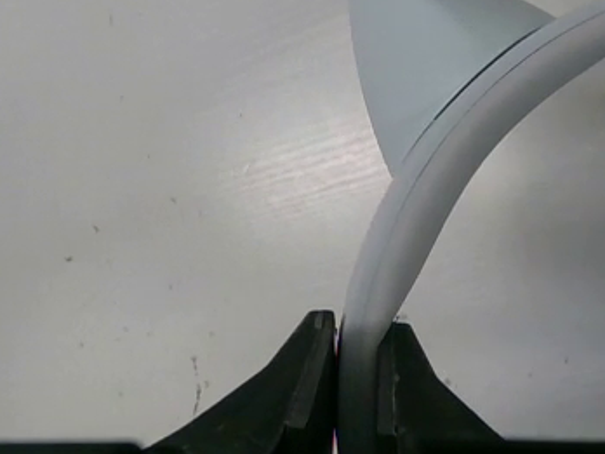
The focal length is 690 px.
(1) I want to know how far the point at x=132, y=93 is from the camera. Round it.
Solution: 37 centimeters
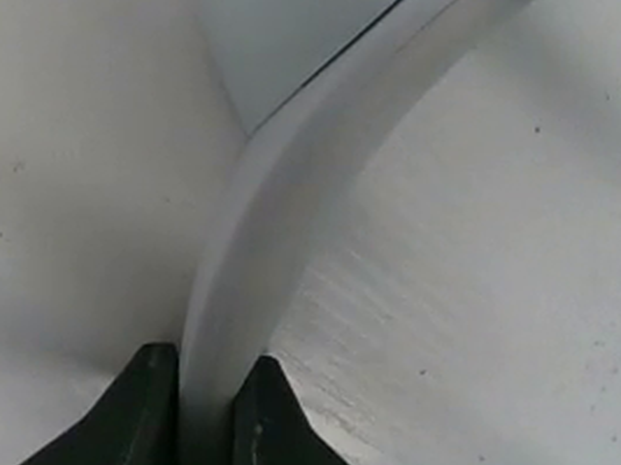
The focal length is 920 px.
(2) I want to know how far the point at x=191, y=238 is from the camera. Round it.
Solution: 14 centimeters
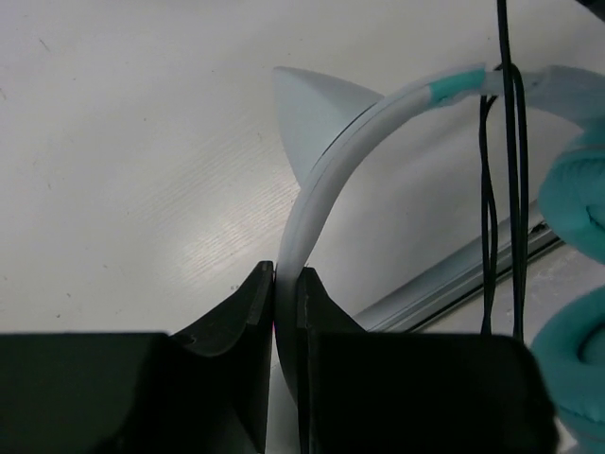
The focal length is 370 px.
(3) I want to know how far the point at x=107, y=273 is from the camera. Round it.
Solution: 36 centimeters
